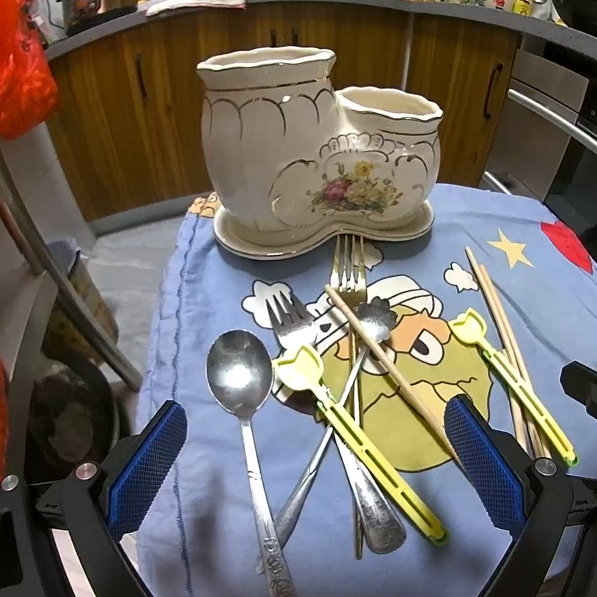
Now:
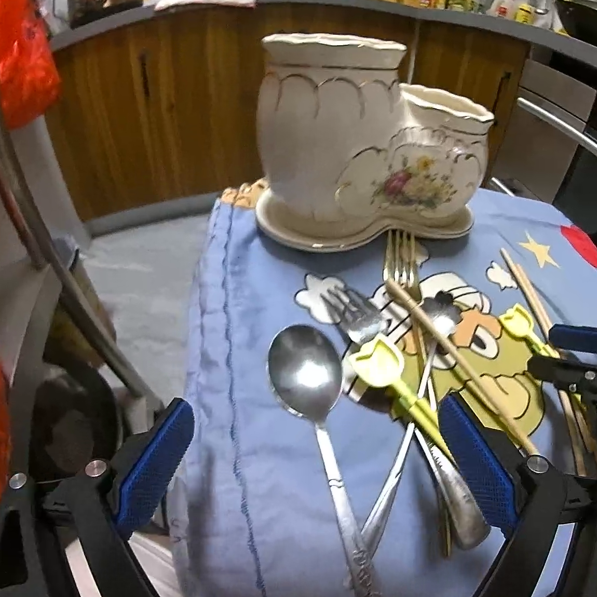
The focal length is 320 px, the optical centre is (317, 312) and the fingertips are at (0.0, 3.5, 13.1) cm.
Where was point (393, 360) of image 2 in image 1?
[314, 366]
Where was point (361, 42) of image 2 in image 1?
[283, 59]
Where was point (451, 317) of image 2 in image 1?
[386, 323]
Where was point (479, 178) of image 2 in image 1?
[429, 178]
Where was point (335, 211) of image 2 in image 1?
[275, 222]
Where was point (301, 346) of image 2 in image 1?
[233, 350]
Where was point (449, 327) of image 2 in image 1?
[382, 334]
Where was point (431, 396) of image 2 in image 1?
[355, 400]
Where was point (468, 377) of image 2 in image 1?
[398, 383]
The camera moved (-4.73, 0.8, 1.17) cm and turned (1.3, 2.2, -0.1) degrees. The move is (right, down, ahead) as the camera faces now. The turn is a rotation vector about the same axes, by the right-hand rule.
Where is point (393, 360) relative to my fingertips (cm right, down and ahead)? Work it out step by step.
Match in image 1: (314, 366)
Lens distortion: small
Corrected for the turn = (314, 366) rotated by (-1.3, -2.2, 0.1) degrees = (302, 374)
Disparity in x = 302 − 393 = -91 px
Pixels from centre = 302 − 317 = -15 px
Depth = (focal length × move right − pixels from centre × move ahead) ÷ disparity = (320 × (-4.73) − (-15) × 1.17) ÷ (-91) = (-1513.6 − (-17.55)) ÷ (-91) = -1496.05 ÷ (-91) = 16.4 cm
Right of the camera = (x − centre x) × depth ÷ focal length = (393 − 317) × 16.4 ÷ 320 = 3.9 cm
Down from the camera = (y − centre y) × depth ÷ focal length = (360 − 312) × 16.4 ÷ 320 = 2.5 cm
From the fingertips = (right, down, depth) − fingertips = (3.9, 2.5, 16.4) − (0.0, 3.5, 13.1) = (3.9, -1.0, 3.3) cm
Would the fingertips close on that exact spot? no
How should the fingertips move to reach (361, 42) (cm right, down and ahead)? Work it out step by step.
Match in image 1: (283, 59)
Lens distortion: too large to triangulate
Estimated depth ≈ 11.5 cm
Right of the camera ≈ 2.2 cm
Down from the camera ≈ -13.4 cm
From the fingertips = (right, down, depth) − fingertips = (2.2, -13.4, 11.5) − (0.0, 3.5, 13.1) = (2.2, -16.9, -1.6) cm
Would the fingertips close on that exact spot? no
